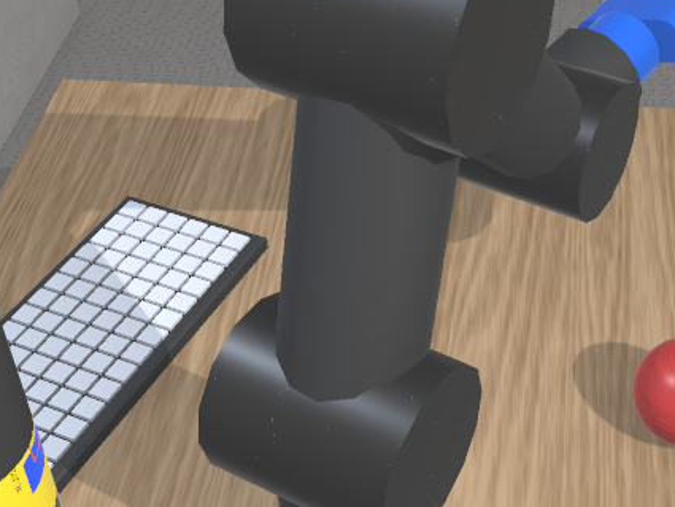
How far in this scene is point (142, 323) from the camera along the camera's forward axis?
36.02 inches

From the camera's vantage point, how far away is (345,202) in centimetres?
53.6

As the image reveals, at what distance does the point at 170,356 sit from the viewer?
90.2 cm

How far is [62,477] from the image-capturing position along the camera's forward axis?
2.685 ft

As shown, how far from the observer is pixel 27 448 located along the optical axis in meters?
0.648

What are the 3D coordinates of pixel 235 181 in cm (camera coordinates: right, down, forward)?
(-8.5, -6.0, 106.4)

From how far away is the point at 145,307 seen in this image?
3.043 feet

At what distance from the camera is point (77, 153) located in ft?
3.629

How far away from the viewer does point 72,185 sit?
107.2cm

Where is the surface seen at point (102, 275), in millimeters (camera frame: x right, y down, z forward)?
(-176, 17, 957)

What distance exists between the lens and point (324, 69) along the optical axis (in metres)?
0.508
